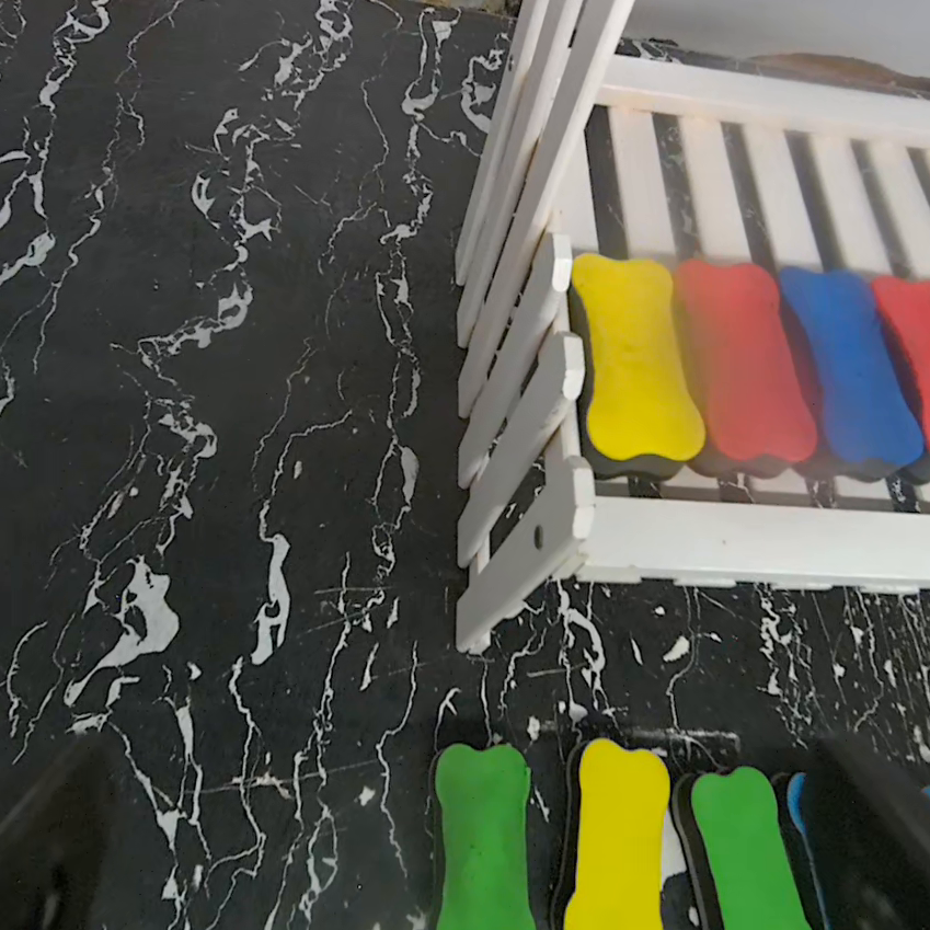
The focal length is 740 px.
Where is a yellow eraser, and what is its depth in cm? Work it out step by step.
Pixel: (611, 913)
Edge pixels: (575, 857), (661, 860)
Span in pixels = √((661 − 575)² + (860 − 857)²) = 86 px
Physical span ≈ 3.4 cm
Distance from the camera = focal length × physical span / span in pixels = 740 × 3.4 / 86 = 29.3 cm
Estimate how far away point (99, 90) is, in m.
0.45
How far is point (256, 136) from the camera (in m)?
0.45
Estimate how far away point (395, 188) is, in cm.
44.9
